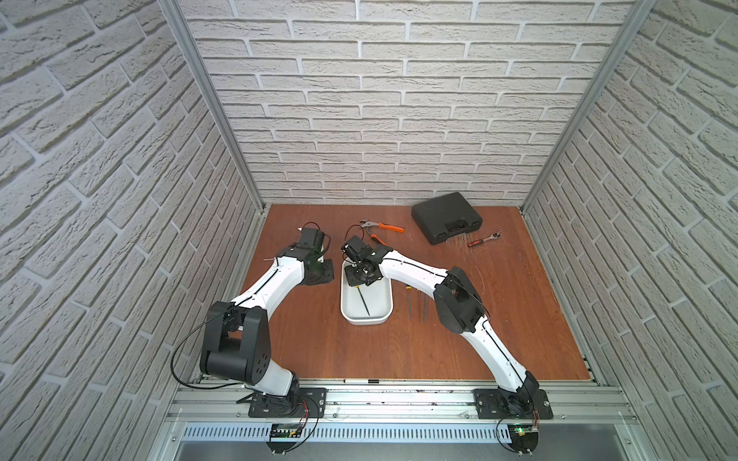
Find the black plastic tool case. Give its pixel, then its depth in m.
(440, 218), 1.127 m
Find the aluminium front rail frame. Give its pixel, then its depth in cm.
(366, 412), 76.3 cm
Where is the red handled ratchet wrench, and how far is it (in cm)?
(476, 242), 110.0 cm
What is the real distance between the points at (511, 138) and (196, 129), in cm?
104.7
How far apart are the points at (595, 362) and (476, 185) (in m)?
0.737
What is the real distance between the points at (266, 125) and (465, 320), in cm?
89.8
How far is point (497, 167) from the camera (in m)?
1.122
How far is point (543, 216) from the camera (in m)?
1.148
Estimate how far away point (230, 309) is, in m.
0.459
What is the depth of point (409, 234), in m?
1.138
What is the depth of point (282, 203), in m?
1.252
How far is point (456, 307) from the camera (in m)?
0.600
